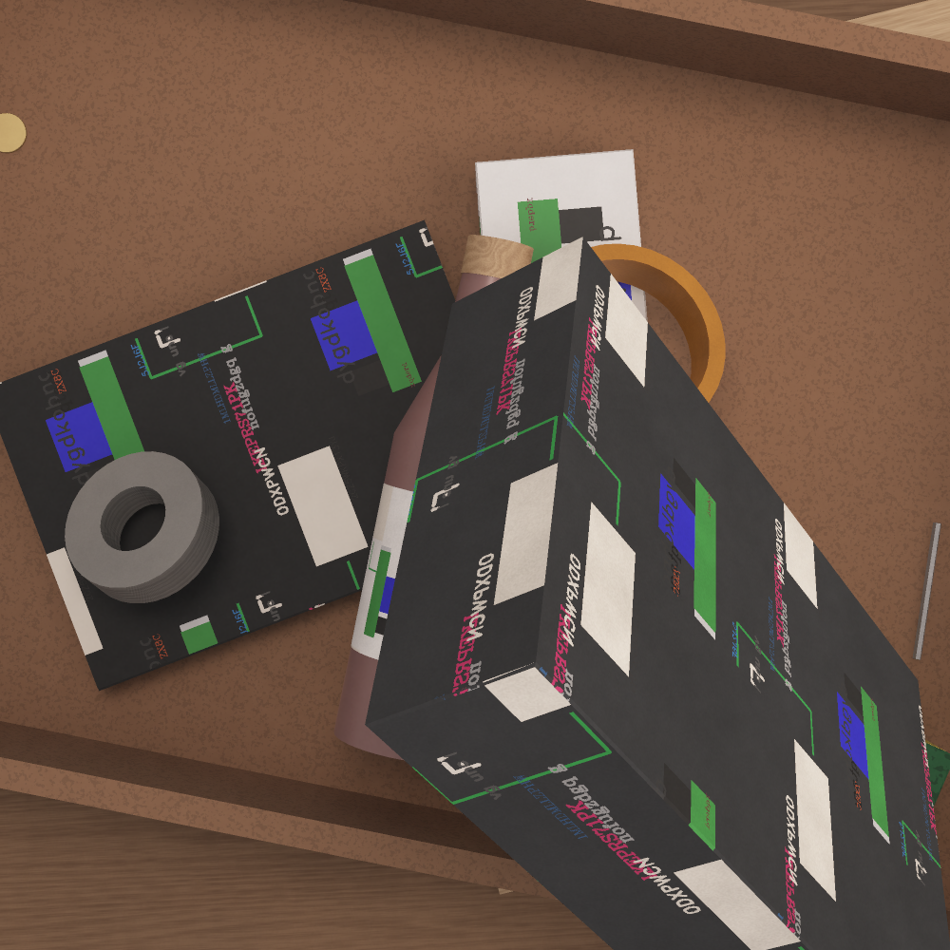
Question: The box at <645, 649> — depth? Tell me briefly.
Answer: Depth: 0.455 m.

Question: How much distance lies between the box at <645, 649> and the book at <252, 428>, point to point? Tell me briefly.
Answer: Close to 0.320 m.

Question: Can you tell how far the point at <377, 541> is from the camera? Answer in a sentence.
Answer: The point at <377, 541> sits about 0.681 m away.

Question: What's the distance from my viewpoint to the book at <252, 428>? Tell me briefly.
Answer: 0.725 m.

